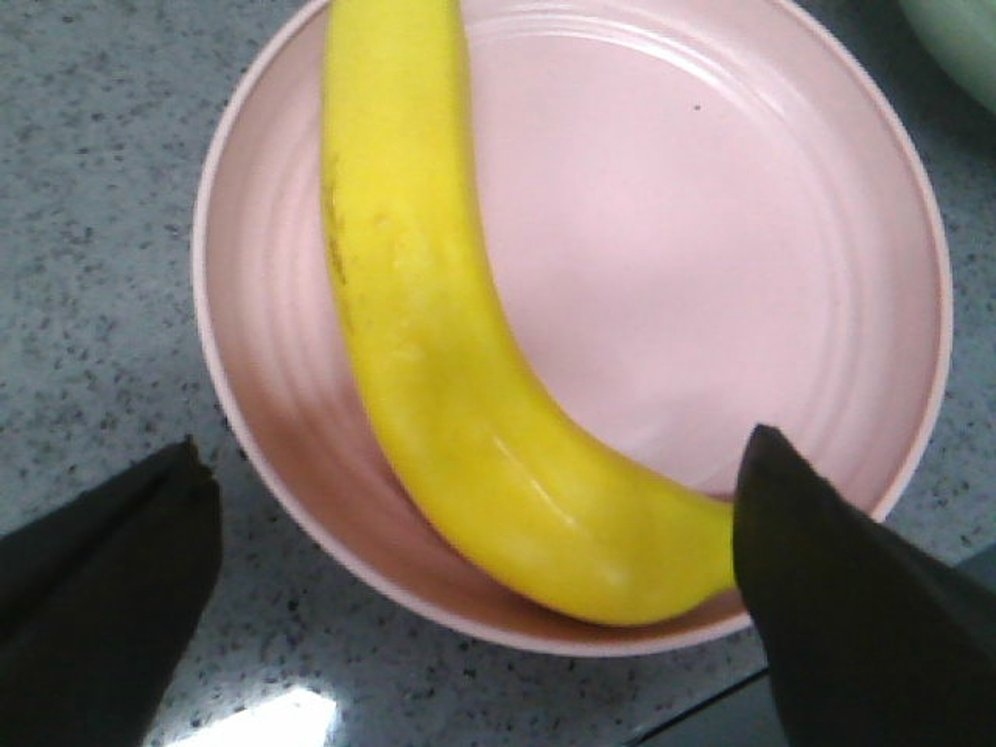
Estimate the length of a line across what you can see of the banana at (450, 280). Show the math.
Actual size ≈ 15.7 cm
Edge pixels: (325, 49), (636, 624)
Size in the image = √((636 - 325)² + (624 - 49)²) = 654 px
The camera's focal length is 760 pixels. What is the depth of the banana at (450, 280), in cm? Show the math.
Depth = focal length · actual size / size in the image = 760 · 15.7 / 654 = 18.2 cm
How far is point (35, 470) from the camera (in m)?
0.192
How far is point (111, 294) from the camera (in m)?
0.205
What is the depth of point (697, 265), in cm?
22.4
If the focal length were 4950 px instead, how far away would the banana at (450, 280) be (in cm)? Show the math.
Depth = focal length · actual size / size in the image = 4950 · 15.7 / 654 = 118.8 cm
